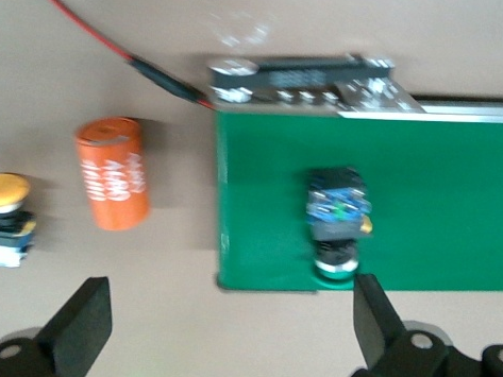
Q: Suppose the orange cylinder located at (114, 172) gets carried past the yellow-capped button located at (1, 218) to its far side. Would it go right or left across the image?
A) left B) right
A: A) left
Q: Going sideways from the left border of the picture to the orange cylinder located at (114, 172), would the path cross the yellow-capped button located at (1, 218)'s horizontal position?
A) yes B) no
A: A) yes
